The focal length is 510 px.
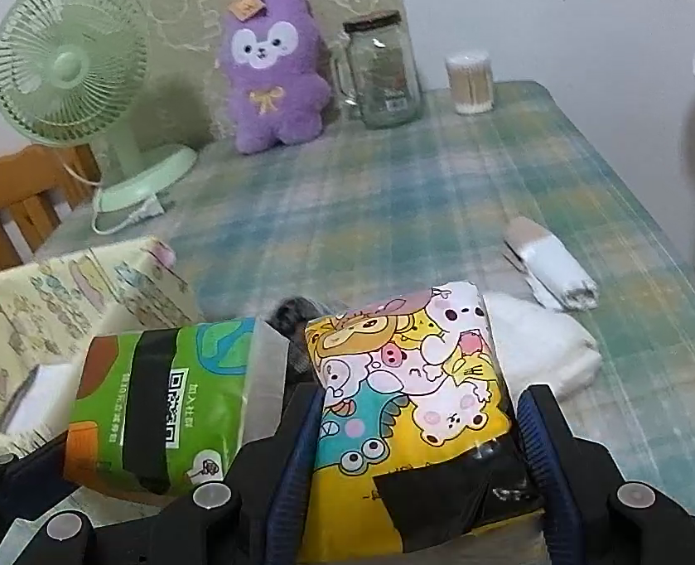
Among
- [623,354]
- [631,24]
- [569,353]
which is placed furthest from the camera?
[631,24]

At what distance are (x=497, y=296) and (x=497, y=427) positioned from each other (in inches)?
7.48

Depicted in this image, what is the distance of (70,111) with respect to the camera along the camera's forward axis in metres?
0.527

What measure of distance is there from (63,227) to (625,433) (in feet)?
2.362

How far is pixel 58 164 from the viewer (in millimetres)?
758

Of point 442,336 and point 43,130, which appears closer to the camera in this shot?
point 442,336

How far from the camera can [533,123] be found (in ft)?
1.732

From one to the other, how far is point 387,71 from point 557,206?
301 mm

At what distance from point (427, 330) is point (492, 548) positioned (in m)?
0.053

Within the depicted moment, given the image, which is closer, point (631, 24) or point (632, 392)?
point (632, 392)

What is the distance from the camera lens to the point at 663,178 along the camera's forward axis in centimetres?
73.1

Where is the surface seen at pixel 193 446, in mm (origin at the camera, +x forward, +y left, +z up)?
(123, 40, -42)

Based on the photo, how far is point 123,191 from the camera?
0.646 meters

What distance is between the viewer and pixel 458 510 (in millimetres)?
87

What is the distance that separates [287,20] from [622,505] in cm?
66.1

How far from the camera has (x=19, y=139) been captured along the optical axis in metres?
0.758

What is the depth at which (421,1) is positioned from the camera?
0.617 m

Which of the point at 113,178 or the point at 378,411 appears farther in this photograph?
the point at 113,178

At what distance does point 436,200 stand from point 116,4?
44.0cm

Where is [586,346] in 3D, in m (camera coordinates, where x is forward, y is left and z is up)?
(0.230, -0.117, -0.032)

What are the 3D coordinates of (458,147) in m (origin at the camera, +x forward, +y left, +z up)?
(0.512, -0.114, 0.141)

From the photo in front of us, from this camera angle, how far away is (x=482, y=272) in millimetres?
339

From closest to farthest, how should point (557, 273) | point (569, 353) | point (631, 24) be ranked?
point (569, 353) < point (557, 273) < point (631, 24)
